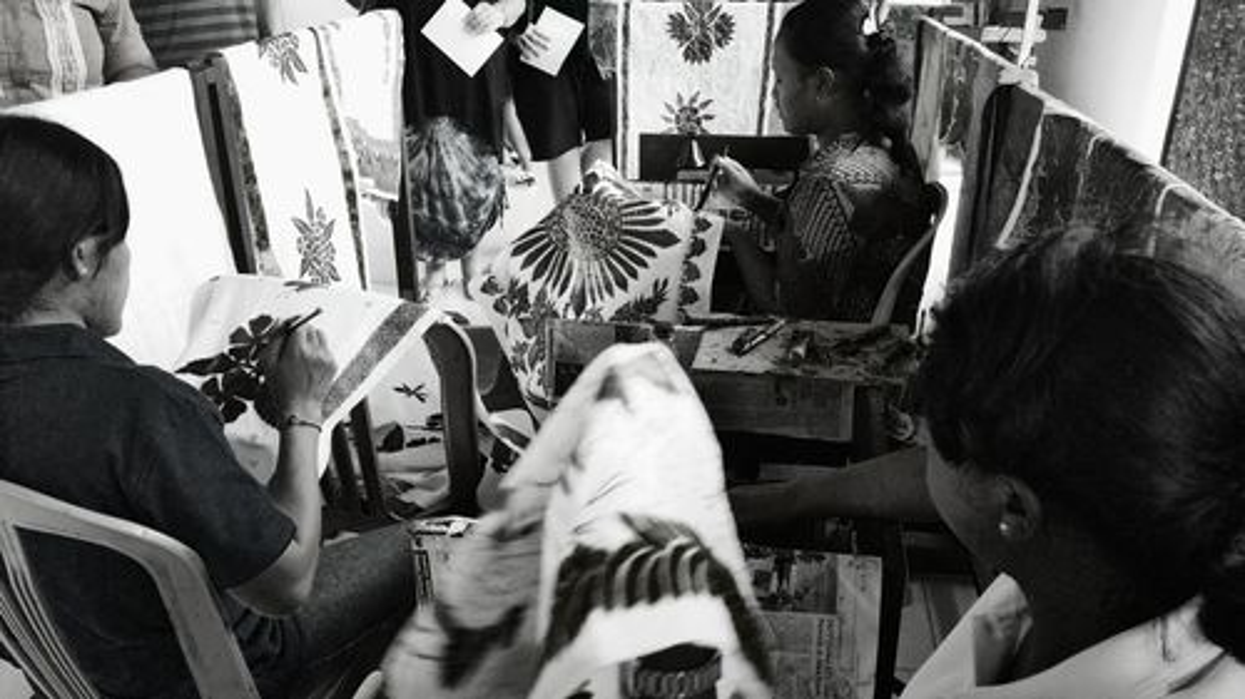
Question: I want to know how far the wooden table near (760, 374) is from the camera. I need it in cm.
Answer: 304 cm.

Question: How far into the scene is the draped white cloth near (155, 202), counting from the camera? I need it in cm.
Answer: 312 cm.

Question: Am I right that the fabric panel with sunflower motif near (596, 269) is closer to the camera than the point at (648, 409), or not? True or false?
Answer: False.

